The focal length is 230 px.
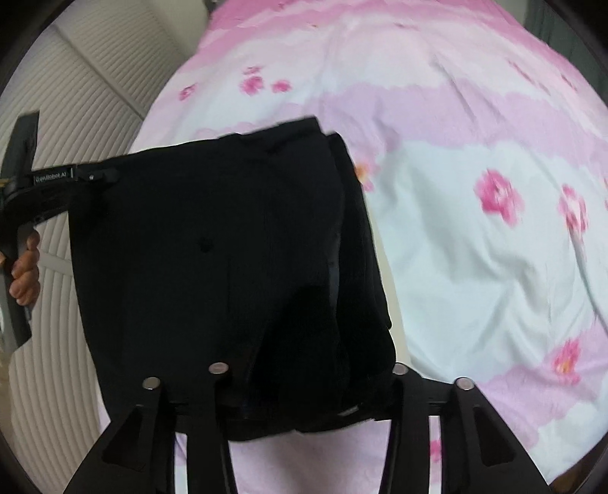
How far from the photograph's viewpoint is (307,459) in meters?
0.18

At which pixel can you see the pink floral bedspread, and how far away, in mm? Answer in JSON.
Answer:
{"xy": [475, 247], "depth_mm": 187}

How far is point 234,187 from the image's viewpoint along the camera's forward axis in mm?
165

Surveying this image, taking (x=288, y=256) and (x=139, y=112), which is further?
(x=139, y=112)

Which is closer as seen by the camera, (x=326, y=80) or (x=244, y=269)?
(x=244, y=269)

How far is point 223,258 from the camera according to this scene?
0.15m

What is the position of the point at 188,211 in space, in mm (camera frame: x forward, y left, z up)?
(167, 97, 41)

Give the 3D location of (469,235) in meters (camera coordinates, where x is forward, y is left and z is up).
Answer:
(0.191, -0.159, 0.026)

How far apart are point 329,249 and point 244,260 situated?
54mm

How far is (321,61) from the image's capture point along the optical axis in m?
0.28

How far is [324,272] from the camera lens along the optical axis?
0.13 meters

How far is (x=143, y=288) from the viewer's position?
0.15 metres

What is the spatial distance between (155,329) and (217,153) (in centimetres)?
15.8

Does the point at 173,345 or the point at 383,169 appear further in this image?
the point at 383,169

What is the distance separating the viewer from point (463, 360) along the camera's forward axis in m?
0.17

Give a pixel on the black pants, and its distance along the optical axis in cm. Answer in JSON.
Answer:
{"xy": [213, 266], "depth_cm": 14.8}

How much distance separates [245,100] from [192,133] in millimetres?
102

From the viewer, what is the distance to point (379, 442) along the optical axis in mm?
169
